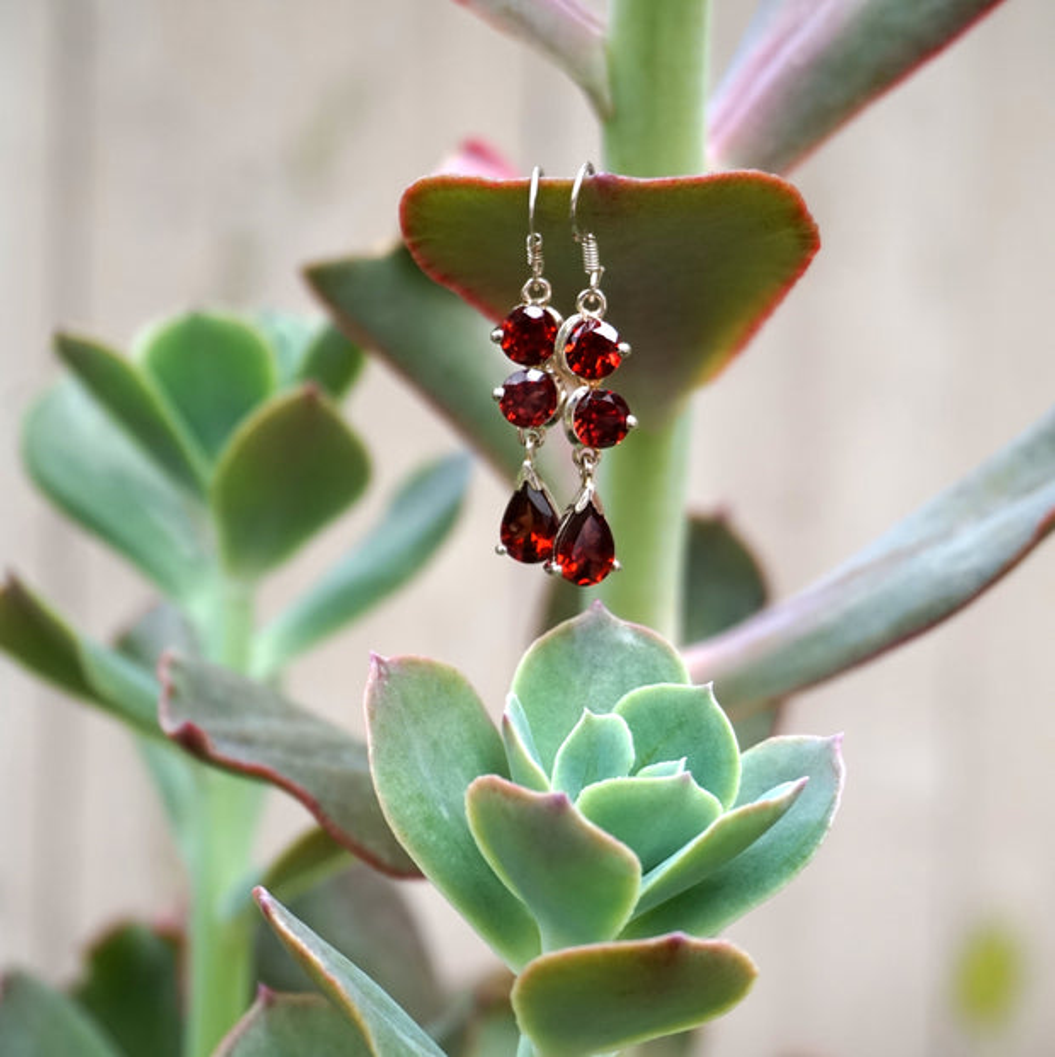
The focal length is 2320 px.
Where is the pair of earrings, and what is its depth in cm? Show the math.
Position in the image: (567, 400)
Edge pixels: (540, 169), (564, 577)
Size in pixels = sqrt((564 - 540)^2 + (577 - 169)^2) = 409 px
Real size: about 4.1 cm
Distance from the camera = focal length * real size / size in pixels = 2320 * 4.1 / 409 = 23.3 cm
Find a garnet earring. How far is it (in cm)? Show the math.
Position in the image: (587, 414)
Edge pixels: (587, 584), (591, 165)
Size in pixels = sqrt((591 - 587)^2 + (584 - 165)^2) = 419 px
Real size: about 4.2 cm
Distance from the camera = focal length * real size / size in pixels = 2320 * 4.2 / 419 = 23.3 cm
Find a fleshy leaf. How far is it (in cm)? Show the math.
Position in the image: (647, 261)
Edge pixels: (405, 230), (793, 281)
Size in pixels = sqrt((793 - 405)^2 + (281 - 230)^2) = 391 px
Real size: about 3.7 cm
Distance from the camera = focal length * real size / size in pixels = 2320 * 3.7 / 391 = 22.0 cm
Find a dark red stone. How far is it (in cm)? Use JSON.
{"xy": [530, 525], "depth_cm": 23.9}
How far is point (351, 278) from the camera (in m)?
0.26
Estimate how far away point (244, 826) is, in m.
0.29
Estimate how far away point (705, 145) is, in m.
0.24
